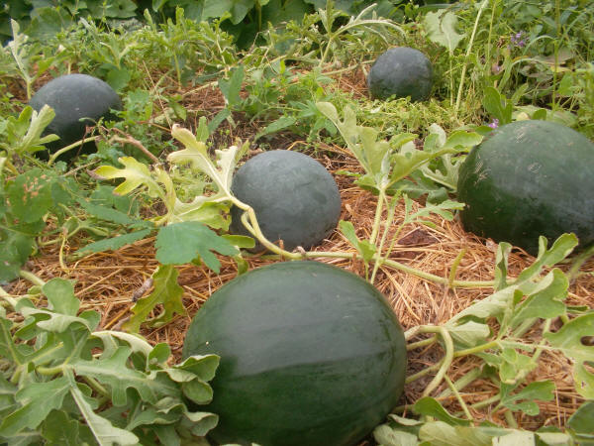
Query: What is the distance between the camera and the watermelon stem seen at (69, 148)? Answer in cm.
Result: 155.8
Query: Roughly how far is the leaf stem seen at (439, 365) from the yellowing leaf seen at (158, 296) in the actual scene? Answer in cm.
Result: 43.1
Query: Teleop here, how wide is the small round watermelon seen at (287, 197) so I can set the jaws? Answer in cm.
Result: 19.9
Query: Width across the watermelon stem seen at (69, 148), please. Answer in cm.
Result: 0.9
